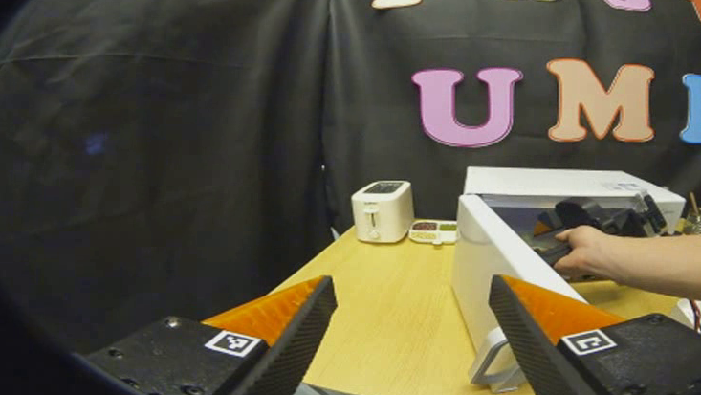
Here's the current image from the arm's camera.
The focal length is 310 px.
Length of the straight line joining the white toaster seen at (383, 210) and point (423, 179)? around 26.3 cm
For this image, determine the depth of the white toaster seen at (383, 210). around 72.9 cm
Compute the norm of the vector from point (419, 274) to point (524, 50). around 73.4 cm
